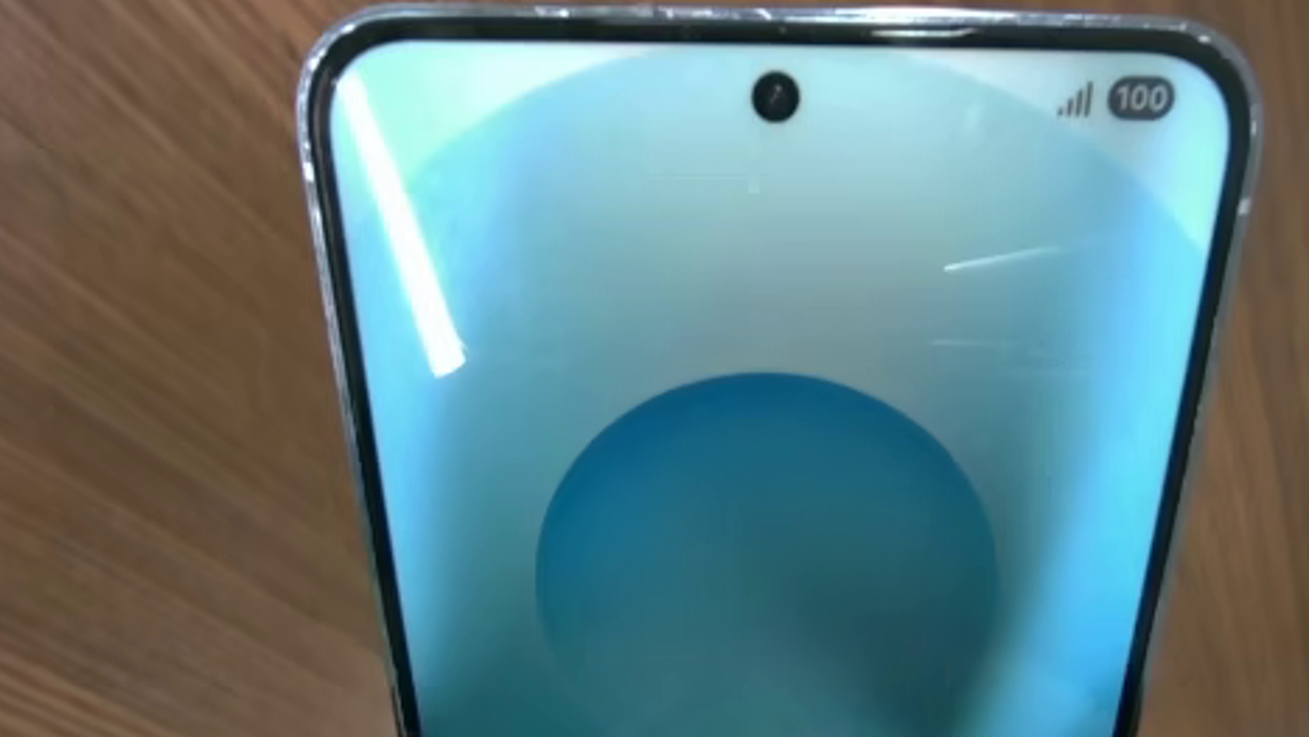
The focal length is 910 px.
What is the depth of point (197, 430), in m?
0.18
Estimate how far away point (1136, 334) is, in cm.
7.0
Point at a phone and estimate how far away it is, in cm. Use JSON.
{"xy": [775, 264], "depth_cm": 7.0}
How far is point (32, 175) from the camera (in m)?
0.14
